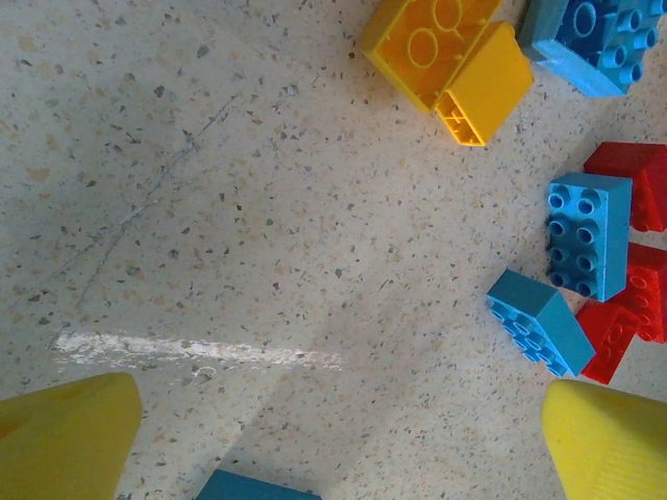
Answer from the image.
to point at the blue brick located at <589, 205> how must the gripper move in left right and up down
Measure in cm. Roughly is fine. Use signs: + is left and up.
Answer: -12, 0
sideways offset the blue lego located at <534, 313> vs gripper
Measure in cm. Roughly is fine. Count left as positive.
Answer: -9
Lateral offset, tool tip to the yellow lego located at <494, 78>? Measure in cm. Roughly is fine. Count left as positive.
Answer: -6
How far ahead of your fingertips is the blue lego located at <534, 313>, counting only the way the gripper faces? Measure in cm. Roughly is fine.
Answer: 9
How far up or down in the gripper frame must the TCP shift to be aligned with the yellow lego located at <494, 78>? Measure in cm. Roughly is fine. Positive means up.
Answer: 6
